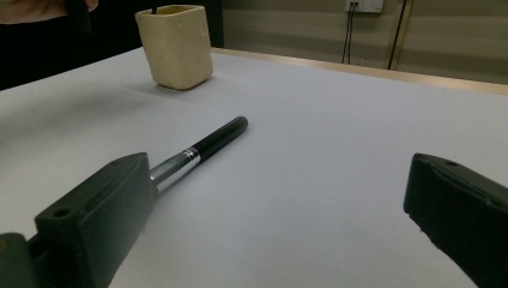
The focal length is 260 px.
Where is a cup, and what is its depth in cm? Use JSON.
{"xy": [174, 29], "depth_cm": 34.7}
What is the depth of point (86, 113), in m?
0.360
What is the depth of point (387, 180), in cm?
22.1
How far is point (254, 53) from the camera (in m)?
0.614
